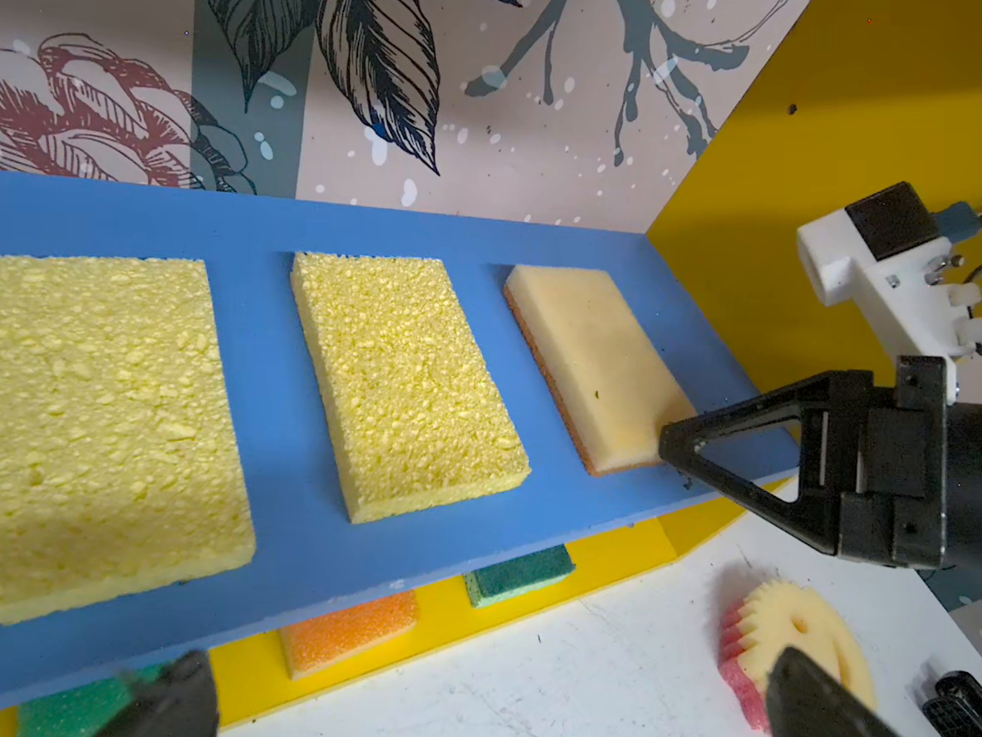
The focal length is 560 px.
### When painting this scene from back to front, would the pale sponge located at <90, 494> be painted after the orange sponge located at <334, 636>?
Yes.

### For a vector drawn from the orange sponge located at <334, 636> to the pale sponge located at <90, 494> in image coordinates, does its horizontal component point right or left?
Left.

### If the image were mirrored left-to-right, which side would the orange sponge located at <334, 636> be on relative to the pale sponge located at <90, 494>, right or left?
Left.

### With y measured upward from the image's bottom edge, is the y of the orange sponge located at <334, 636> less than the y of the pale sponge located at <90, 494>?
Yes.

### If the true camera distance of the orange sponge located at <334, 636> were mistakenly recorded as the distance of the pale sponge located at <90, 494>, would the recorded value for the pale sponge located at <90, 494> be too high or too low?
Too high.

